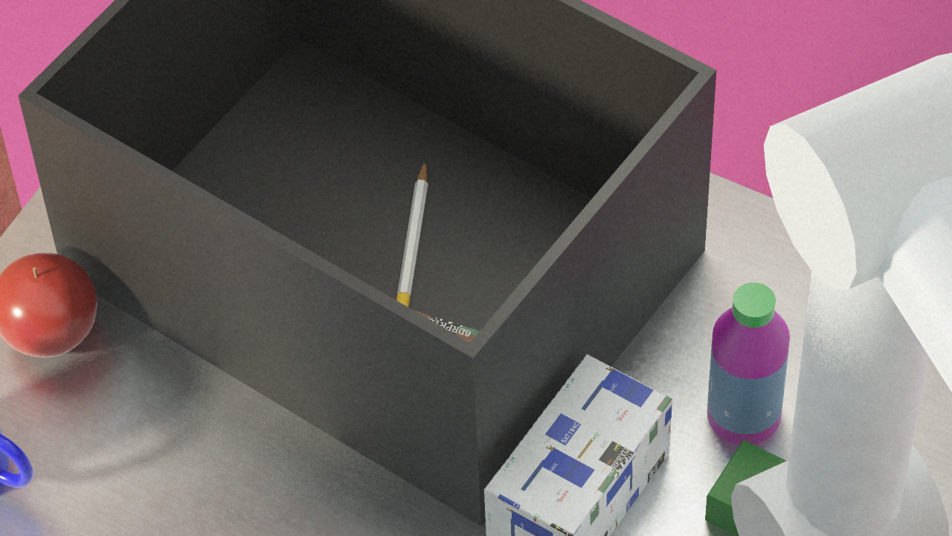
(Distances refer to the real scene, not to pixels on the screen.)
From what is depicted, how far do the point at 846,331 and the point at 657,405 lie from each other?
447mm

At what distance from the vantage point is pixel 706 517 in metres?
2.094

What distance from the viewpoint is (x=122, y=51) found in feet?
7.023

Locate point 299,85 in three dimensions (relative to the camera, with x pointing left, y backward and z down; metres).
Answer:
(0.143, -2.343, -0.148)

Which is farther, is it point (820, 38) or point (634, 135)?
point (820, 38)

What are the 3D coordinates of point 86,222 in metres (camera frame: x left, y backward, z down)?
(0.290, -2.147, -0.034)

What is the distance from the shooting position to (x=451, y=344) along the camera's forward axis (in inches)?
75.96

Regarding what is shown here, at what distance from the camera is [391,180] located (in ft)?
7.493

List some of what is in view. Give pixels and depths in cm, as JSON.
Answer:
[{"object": "bottle", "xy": [748, 367], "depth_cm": 205.2}]

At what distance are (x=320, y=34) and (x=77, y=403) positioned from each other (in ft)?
1.250

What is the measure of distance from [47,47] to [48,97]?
111.1 cm

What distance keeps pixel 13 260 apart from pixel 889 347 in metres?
0.858

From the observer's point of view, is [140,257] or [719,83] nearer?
[140,257]

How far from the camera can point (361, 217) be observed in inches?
89.12

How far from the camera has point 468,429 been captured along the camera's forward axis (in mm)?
2002

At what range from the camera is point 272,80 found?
2.347 m

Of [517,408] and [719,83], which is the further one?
[719,83]

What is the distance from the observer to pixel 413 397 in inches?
79.52
